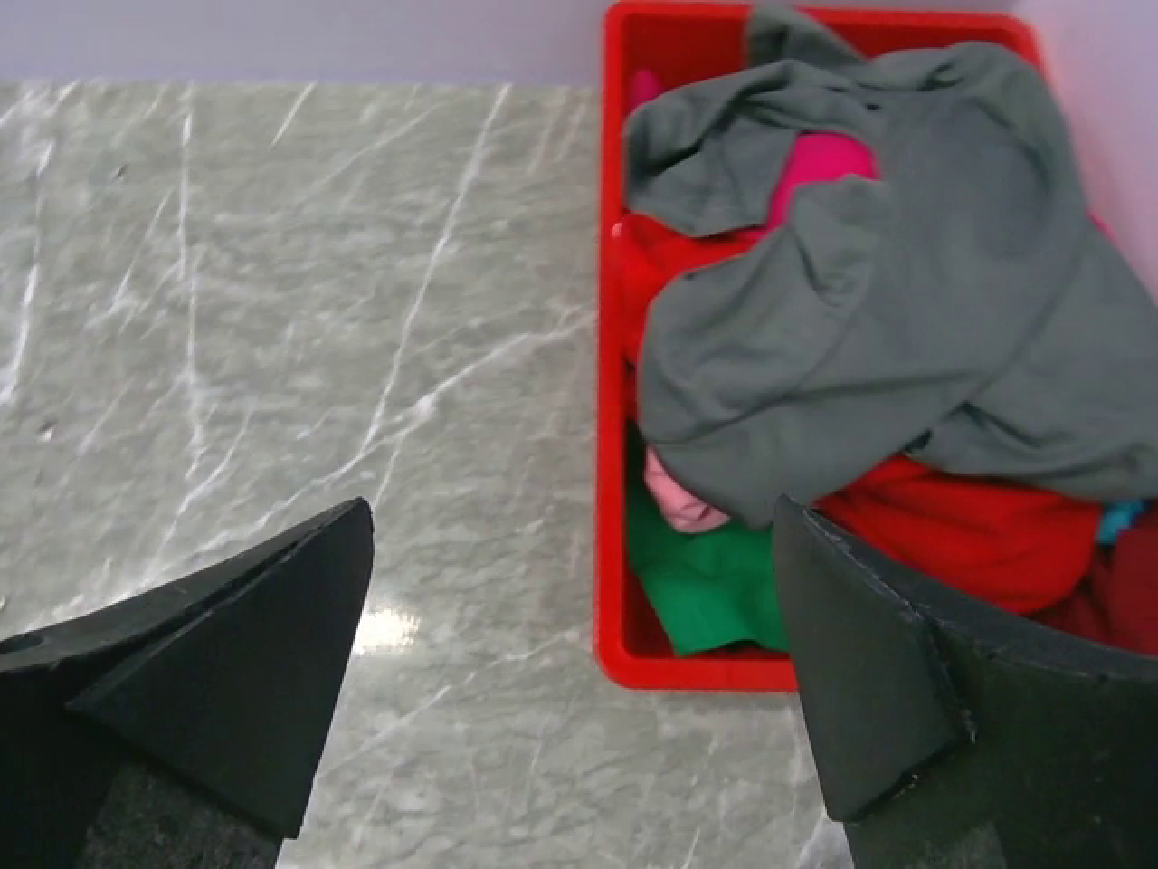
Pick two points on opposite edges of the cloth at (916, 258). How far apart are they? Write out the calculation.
Actual size ≈ 20.6 cm
Edge pixels: (690, 272), (1111, 247)
Size in pixels = sqrt((1111 - 690)^2 + (272 - 247)^2) = 422 px
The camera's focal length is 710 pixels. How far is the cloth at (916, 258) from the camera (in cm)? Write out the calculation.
Depth = focal length * actual size / size in pixels = 710 * 20.6 / 422 = 34.7 cm
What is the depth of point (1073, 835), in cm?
5.9
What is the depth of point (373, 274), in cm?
48.4
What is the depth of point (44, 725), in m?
0.06
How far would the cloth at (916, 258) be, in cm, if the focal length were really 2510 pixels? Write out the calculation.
Depth = focal length * actual size / size in pixels = 2510 * 20.6 / 422 = 122.5 cm
